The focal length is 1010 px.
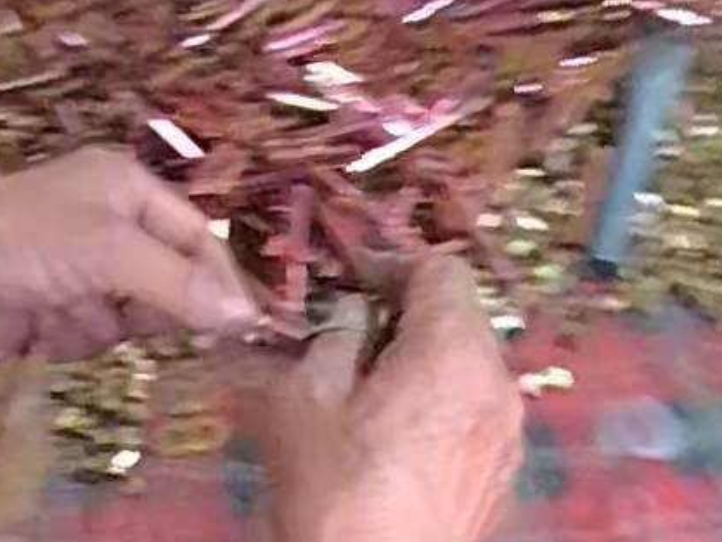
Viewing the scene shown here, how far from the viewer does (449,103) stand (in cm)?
74.7

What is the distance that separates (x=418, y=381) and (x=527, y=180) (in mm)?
421

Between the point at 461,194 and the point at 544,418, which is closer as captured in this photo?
the point at 544,418

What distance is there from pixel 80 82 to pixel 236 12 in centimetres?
15.9

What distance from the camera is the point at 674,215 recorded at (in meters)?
0.655

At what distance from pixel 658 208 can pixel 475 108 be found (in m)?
0.163

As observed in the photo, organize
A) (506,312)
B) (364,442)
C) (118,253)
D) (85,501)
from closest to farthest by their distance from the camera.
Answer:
(364,442) < (118,253) < (85,501) < (506,312)

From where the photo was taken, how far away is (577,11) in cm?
90.9

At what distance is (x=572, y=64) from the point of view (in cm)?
77.2

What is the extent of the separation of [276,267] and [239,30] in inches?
13.72

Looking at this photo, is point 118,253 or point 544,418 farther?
point 544,418

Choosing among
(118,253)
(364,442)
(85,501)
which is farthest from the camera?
(85,501)

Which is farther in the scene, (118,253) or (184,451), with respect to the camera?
(184,451)

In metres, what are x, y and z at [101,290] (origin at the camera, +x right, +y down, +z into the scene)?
(-0.086, 0.006, 0.338)

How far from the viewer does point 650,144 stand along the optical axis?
691 mm

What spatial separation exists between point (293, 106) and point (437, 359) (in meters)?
0.394

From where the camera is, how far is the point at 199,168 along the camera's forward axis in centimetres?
65.1

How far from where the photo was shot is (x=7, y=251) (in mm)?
324

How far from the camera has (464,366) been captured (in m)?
0.287

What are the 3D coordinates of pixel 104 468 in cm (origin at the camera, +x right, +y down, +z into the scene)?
(-13.3, 10.3, 52.9)

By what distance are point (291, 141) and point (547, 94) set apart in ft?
0.736

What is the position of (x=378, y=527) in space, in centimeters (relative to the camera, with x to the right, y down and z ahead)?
(0.5, 6.8, 26.9)

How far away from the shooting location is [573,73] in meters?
0.761
